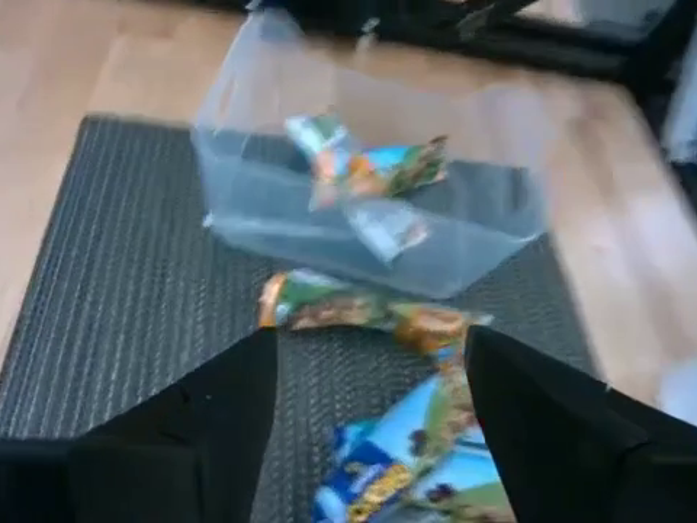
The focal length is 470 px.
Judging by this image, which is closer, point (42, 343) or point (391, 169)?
point (42, 343)

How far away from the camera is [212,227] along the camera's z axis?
0.302 m

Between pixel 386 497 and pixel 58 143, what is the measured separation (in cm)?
30.2

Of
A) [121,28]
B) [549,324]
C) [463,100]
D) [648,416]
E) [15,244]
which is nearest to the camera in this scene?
[648,416]

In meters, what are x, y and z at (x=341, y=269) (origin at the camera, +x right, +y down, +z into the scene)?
(-0.005, 0.005, 0.311)

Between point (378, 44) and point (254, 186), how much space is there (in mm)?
285

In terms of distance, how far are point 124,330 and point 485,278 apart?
24.1cm

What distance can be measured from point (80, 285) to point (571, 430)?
0.268 metres

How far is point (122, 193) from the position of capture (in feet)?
0.988

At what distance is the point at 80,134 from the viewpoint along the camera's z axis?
12.50 inches

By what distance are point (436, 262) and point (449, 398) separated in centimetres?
8.8

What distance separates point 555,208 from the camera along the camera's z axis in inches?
15.78

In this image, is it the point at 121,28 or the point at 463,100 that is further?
the point at 463,100

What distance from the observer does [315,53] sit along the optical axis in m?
0.432

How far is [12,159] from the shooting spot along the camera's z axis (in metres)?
0.293

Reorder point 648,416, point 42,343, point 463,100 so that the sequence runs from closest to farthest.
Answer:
1. point 648,416
2. point 42,343
3. point 463,100

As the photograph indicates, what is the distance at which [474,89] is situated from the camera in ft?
1.523

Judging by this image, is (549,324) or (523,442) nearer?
(523,442)

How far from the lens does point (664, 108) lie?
515 millimetres

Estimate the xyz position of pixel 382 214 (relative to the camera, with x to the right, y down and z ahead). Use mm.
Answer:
(18, -26, 258)

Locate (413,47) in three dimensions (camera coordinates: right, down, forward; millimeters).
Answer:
(64, -213, 474)

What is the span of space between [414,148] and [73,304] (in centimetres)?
24.0

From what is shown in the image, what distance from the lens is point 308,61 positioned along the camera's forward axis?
0.424 meters
